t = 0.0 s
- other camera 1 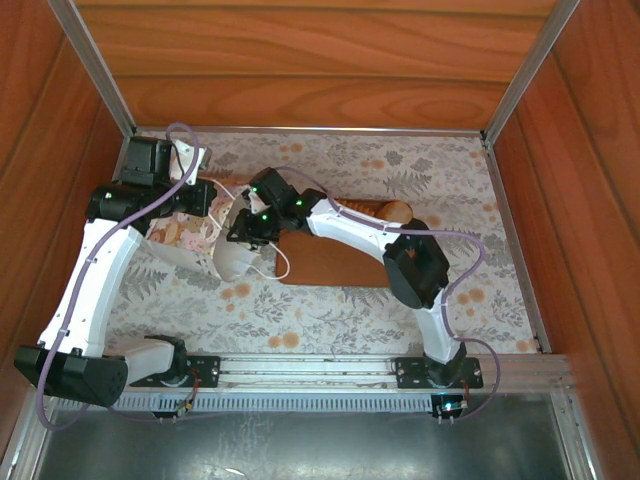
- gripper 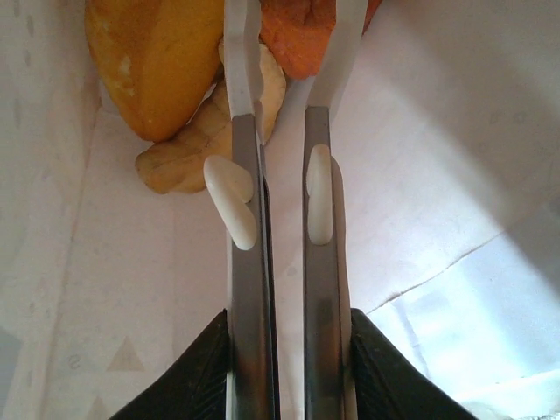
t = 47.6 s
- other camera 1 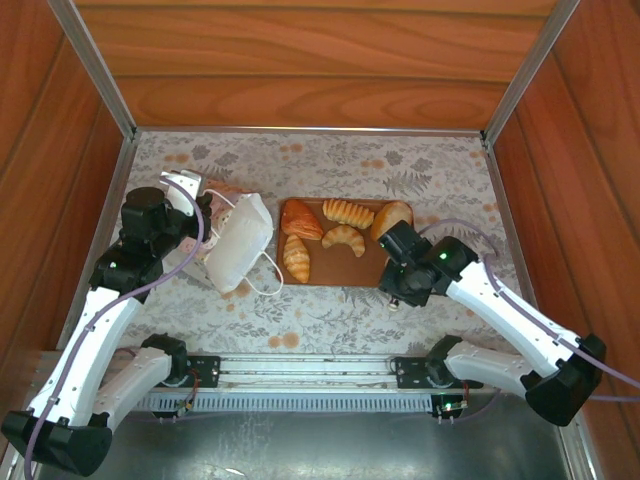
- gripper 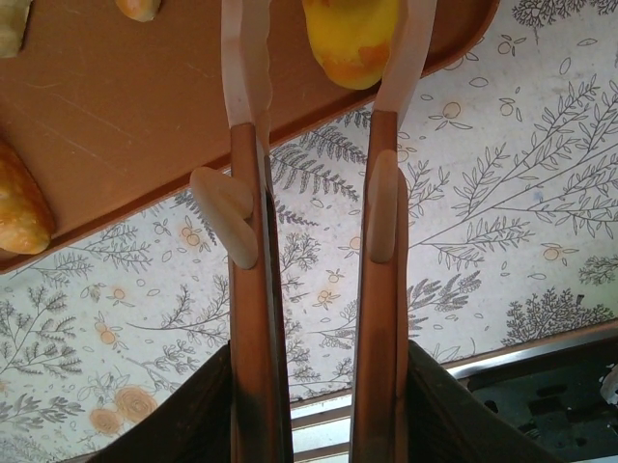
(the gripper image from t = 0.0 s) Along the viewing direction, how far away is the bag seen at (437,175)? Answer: About 0.187 metres from the camera.
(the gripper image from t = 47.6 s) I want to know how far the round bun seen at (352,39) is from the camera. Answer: It's about 0.161 metres away.
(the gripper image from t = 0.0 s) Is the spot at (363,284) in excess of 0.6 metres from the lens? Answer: no
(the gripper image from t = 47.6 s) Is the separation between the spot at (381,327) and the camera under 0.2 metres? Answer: yes
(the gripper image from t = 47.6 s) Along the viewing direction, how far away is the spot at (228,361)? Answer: Somewhere near 0.080 metres.
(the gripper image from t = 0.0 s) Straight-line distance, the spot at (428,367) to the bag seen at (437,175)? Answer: Close to 0.118 metres.
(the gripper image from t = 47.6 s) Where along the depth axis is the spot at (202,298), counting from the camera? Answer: 0.256 metres or so.
